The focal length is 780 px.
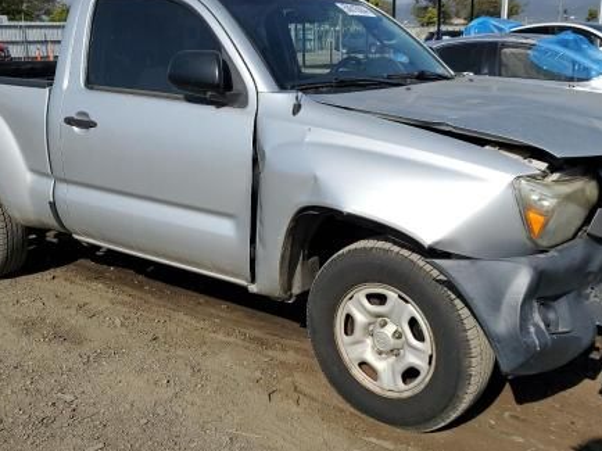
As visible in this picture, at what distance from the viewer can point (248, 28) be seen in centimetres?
372

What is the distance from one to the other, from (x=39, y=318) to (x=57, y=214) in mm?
636

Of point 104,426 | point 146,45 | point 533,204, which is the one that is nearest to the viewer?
point 533,204

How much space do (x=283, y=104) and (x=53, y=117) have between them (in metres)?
1.57

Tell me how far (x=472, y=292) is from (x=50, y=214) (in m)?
2.68

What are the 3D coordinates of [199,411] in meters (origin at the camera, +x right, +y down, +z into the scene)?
(-0.46, 0.84, 3.52)

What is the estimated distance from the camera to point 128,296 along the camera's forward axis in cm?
495

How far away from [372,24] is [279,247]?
1661mm

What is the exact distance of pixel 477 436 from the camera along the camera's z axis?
3.31 meters

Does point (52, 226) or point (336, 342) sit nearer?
point (336, 342)

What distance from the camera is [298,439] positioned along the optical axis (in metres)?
3.28

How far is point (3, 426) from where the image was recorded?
3.38 m

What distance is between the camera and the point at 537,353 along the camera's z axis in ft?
9.32

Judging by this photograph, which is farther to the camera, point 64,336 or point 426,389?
point 64,336

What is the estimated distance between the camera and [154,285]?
5136 millimetres

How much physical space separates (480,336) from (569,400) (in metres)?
0.91

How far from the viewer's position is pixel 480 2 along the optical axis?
6092 cm

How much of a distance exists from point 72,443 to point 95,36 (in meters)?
2.21

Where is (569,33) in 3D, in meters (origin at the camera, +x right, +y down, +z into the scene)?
(3.62, -2.59, 10.52)

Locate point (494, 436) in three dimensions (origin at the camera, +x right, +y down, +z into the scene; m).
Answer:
(0.82, 0.89, 3.31)

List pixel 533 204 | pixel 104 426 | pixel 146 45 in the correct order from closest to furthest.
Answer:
1. pixel 533 204
2. pixel 104 426
3. pixel 146 45

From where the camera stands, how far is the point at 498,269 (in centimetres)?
284

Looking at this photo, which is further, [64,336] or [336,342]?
[64,336]
